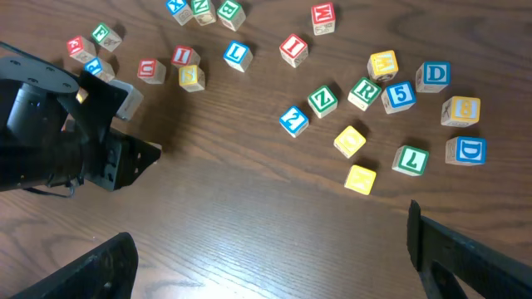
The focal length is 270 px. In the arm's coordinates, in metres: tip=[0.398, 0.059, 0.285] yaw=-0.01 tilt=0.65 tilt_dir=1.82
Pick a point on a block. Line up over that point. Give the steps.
Block: at (460, 109)
Where the gripper would land: (304, 213)
Error right in the image ≈ 0.196 m
Error up in the image ≈ 0.128 m
Image right, in the arm's axes = (cos(yaw), sin(yaw)) = (cos(-0.01), sin(-0.01)) = (1.000, -0.010)
Image up, in the arm's axes = (-sin(yaw), cos(yaw)) = (0.010, 1.000)
Move = error right × image right + error up × image up = 0.196 × (1.000, -0.010) + 0.128 × (0.010, 1.000) = (0.197, 0.126) m
Goal = tip + move = (0.398, 0.059) + (0.197, 0.126) = (0.595, 0.185) m
Distance to move = √(0.197² + 0.126²) = 0.234 m
Lined up already (within 0.02 m)? 0.234 ≥ 0.02, so no
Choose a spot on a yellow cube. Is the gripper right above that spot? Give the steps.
Yellow cube: at (350, 140)
Where the gripper would land: (304, 213)
Error right in the image ≈ 0.063 m
Error up in the image ≈ 0.095 m
Image right, in the arm's axes = (cos(yaw), sin(yaw)) = (cos(-0.01), sin(-0.01)) = (1.000, -0.010)
Image up, in the arm's axes = (-sin(yaw), cos(yaw)) = (0.010, 1.000)
Move = error right × image right + error up × image up = 0.063 × (1.000, -0.010) + 0.095 × (0.010, 1.000) = (0.064, 0.094) m
Goal = tip + move = (0.398, 0.059) + (0.064, 0.094) = (0.462, 0.153) m
Distance to move = √(0.064² + 0.094²) = 0.114 m
Lined up (within 0.02 m)? 0.114 ≥ 0.02, so no
